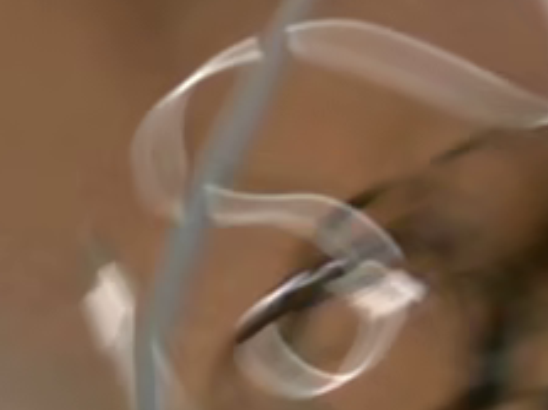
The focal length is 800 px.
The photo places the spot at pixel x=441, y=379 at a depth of forty-five centimetres.
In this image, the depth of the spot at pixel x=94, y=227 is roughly thirty-nine centimetres.
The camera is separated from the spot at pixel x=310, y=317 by forty-two centimetres.
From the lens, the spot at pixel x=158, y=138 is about forty centimetres away.
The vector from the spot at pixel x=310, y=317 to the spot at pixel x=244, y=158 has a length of nine centimetres.
